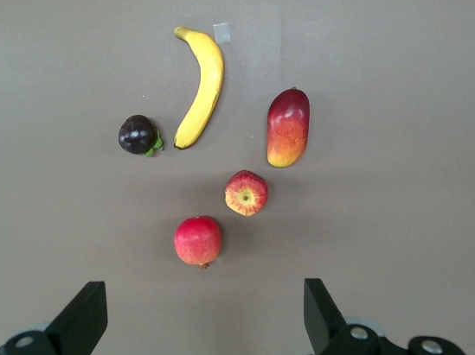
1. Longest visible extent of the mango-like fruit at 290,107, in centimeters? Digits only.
11.5
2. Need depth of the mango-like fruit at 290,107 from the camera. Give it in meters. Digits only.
0.489
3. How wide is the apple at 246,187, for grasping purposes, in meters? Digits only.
0.067
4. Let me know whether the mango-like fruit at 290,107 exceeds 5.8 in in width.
no
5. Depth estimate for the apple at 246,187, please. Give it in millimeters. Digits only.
516
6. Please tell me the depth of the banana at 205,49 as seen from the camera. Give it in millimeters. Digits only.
510
